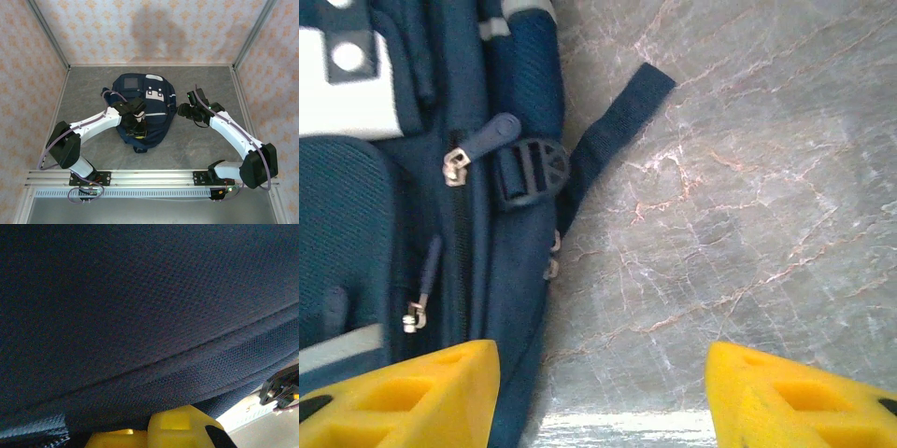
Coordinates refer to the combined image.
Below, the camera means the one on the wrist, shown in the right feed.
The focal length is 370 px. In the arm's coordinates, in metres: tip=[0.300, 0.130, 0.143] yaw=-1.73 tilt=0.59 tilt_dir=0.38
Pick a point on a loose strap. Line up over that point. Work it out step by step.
Loose strap: at (617, 122)
Spot straight below the gripper: (673, 289)
Offset right in the image ≈ -0.032 m
Offset up in the image ≈ 0.101 m
Image right, in the arm's axes = (cos(yaw), sin(yaw)) = (cos(-1.73), sin(-1.73)) = (-0.159, -0.987)
Image up, in the arm's axes = (-sin(yaw), cos(yaw)) = (0.987, -0.159)
Move = offset right × image right + offset up × image up = -0.032 × (-0.159, -0.987) + 0.101 × (0.987, -0.159) = (0.105, 0.016) m
Target = tip + move = (0.300, 0.130) + (0.105, 0.016) = (0.405, 0.146) m
Distance to move = √(0.105² + 0.016²) = 0.106 m
Lined up before the move (within 0.02 m)? 0.106 ≥ 0.02, so no
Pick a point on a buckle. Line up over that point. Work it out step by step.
Buckle: at (531, 171)
Spot straight below the gripper: (673, 289)
Offset right in the image ≈ -0.062 m
Offset up in the image ≈ 0.064 m
Image right, in the arm's axes = (cos(yaw), sin(yaw)) = (cos(-1.73), sin(-1.73)) = (-0.159, -0.987)
Image up, in the arm's axes = (-sin(yaw), cos(yaw)) = (0.987, -0.159)
Move = offset right × image right + offset up × image up = -0.062 × (-0.159, -0.987) + 0.064 × (0.987, -0.159) = (0.073, 0.051) m
Target = tip + move = (0.300, 0.130) + (0.073, 0.051) = (0.373, 0.181) m
Distance to move = √(0.073² + 0.051²) = 0.089 m
Lined up before the move (within 0.02 m)? 0.089 ≥ 0.02, so no
